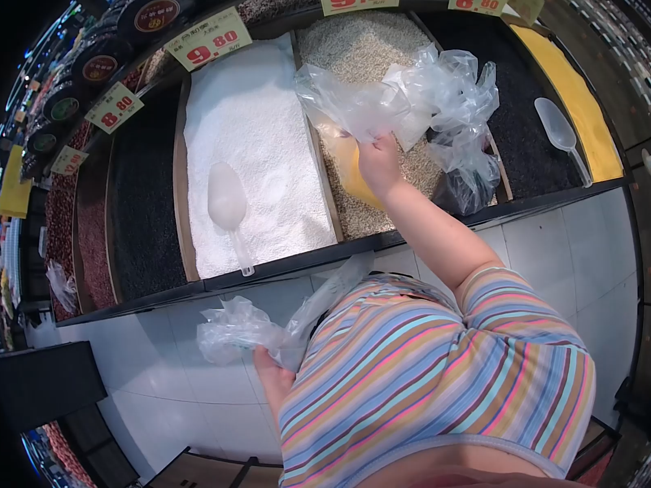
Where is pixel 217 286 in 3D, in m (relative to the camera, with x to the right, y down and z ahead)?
(-0.271, 0.102, 0.580)

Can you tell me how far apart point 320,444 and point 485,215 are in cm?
54.5

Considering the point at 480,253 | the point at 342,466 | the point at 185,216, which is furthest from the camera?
the point at 185,216

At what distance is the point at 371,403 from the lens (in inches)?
7.81

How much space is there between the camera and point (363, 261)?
0.55 meters

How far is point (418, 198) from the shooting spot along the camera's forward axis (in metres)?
0.33

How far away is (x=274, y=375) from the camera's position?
37.2cm

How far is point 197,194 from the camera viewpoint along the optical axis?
618 millimetres

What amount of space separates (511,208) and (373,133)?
1.353 feet

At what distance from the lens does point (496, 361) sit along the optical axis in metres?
0.16

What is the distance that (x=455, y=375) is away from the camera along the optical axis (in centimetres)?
16.5

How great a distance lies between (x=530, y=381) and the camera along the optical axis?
0.403 ft

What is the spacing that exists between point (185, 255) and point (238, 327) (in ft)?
1.26

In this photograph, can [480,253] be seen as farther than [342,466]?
Yes

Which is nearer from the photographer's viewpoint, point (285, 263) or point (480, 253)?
point (480, 253)

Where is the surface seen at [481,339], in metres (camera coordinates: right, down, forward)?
(0.142, 0.089, 0.186)

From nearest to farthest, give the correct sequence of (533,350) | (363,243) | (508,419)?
(508,419) → (533,350) → (363,243)

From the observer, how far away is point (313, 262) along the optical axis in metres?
0.55

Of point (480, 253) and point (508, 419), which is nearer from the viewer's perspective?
point (508, 419)

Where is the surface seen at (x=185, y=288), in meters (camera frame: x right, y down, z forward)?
(-0.390, 0.118, 0.607)

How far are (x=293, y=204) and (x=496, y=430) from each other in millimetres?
544

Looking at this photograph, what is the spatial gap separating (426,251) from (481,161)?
0.788 ft

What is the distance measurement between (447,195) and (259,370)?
0.49 meters
